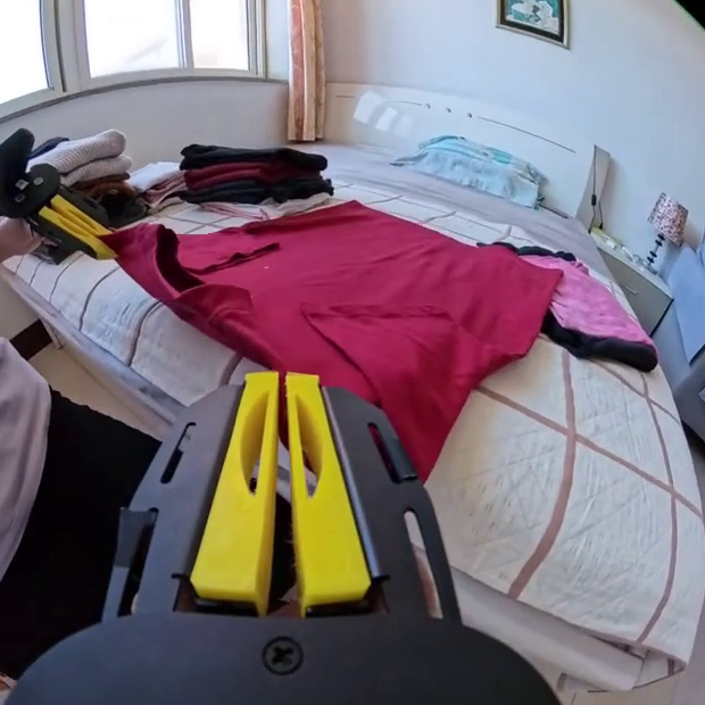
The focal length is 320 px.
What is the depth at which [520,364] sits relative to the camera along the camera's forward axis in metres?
0.398

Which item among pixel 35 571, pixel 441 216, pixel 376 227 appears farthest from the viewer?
pixel 441 216

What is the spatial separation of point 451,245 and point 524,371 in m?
0.376

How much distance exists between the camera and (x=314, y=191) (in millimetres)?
790

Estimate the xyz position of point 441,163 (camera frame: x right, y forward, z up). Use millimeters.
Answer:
(535, 1661, 1076)

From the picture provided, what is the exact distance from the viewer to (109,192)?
60.4 cm

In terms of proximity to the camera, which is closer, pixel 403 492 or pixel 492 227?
pixel 403 492

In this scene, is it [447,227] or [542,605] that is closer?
[542,605]

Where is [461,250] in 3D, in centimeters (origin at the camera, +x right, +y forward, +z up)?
(22.8, 64.7, 21.4)

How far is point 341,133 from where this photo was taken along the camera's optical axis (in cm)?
215.3

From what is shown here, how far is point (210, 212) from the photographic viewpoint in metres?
0.749

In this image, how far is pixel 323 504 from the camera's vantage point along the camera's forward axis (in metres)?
0.069

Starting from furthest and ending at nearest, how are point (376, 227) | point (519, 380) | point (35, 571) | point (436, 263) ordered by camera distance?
point (376, 227) > point (436, 263) > point (519, 380) > point (35, 571)

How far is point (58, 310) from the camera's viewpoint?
48.4cm

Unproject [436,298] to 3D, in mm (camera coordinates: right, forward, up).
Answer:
(125, 476, 82)

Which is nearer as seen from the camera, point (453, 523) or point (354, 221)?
point (453, 523)

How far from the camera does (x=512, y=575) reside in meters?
0.228

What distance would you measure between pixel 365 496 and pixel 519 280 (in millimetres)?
620

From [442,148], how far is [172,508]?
210.8 cm

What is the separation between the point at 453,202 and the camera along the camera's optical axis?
1.135 metres

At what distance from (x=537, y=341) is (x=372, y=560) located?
1.592 feet

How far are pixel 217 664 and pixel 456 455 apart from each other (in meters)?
0.281

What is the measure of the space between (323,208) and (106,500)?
30.04 inches
